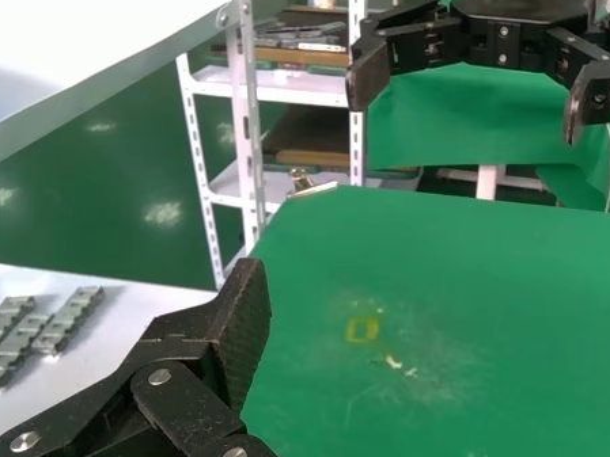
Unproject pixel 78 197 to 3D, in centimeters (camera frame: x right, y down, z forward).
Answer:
(-85.9, -12.0, 248.0)

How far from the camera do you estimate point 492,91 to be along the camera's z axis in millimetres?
1271

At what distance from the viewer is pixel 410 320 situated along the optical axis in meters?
0.582

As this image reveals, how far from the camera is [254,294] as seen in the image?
146 mm

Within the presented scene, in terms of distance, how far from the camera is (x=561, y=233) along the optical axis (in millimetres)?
693

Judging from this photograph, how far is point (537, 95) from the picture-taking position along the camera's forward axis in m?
1.247

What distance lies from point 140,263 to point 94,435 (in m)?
2.066

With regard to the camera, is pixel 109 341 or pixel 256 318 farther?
pixel 109 341

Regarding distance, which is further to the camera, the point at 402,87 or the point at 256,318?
the point at 402,87

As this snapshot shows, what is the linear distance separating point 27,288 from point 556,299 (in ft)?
2.167

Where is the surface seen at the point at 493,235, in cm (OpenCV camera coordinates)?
(23.0, 0.8, 69.6)

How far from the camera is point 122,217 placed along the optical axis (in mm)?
2347

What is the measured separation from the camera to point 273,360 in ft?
1.811

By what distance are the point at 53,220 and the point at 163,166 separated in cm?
50.4

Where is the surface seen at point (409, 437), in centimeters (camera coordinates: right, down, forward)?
(8.5, 17.0, 46.9)

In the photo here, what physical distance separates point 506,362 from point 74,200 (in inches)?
87.01

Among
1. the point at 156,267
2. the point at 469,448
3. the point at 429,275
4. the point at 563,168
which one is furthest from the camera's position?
the point at 156,267

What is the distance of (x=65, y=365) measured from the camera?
0.715 metres

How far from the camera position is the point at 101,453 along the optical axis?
0.103m

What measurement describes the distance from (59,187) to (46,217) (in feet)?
0.677

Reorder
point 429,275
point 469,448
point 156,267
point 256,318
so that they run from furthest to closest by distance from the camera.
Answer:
point 156,267 → point 429,275 → point 469,448 → point 256,318

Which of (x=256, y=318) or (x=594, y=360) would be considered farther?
(x=594, y=360)

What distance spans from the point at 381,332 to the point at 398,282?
79 millimetres
